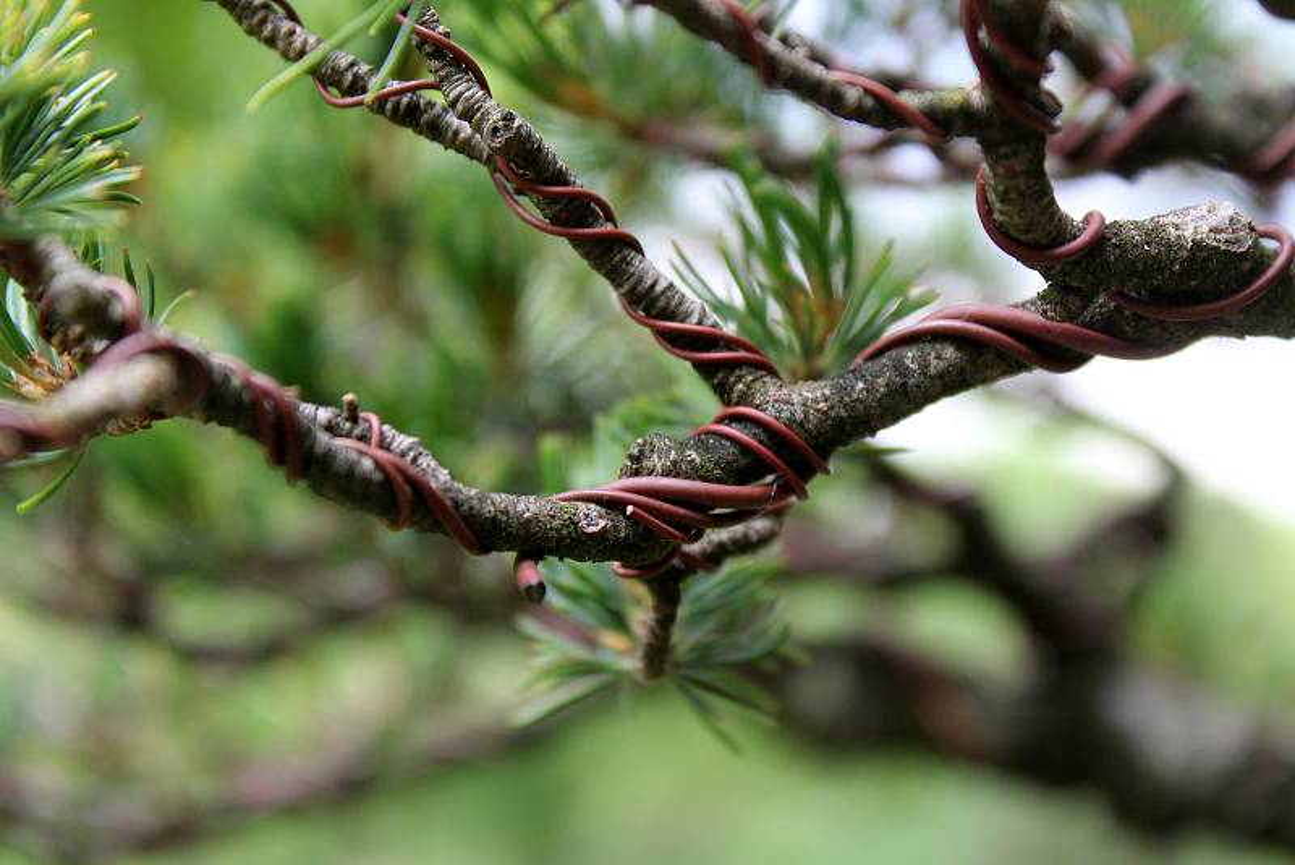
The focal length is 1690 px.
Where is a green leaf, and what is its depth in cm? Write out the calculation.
Pixel: (562, 698)
Edges: (513, 720), (612, 676)
Span in pixels = √((612 - 513)² + (720 - 676)²) = 108 px
Physical span ≈ 1.7 cm
Distance = focal length · physical span / span in pixels = 1690 · 1.7 / 108 = 26.6 cm
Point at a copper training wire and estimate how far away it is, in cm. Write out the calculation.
Pixel: (418, 483)
Edges: (360, 415), (478, 554)
Span in pixels = √((478 - 360)² + (554 - 415)²) = 182 px
Physical span ≈ 2.2 cm
Distance = focal length · physical span / span in pixels = 1690 · 2.2 / 182 = 20.4 cm
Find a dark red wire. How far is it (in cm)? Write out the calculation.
Pixel: (1036, 251)
Edges: (976, 214), (1090, 248)
Span in pixels = √((1090 - 976)² + (248 - 214)²) = 119 px
Physical span ≈ 1.5 cm
Distance = focal length · physical span / span in pixels = 1690 · 1.5 / 119 = 21.3 cm
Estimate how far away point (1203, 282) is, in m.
0.225
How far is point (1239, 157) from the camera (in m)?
0.325
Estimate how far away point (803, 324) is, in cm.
26.7
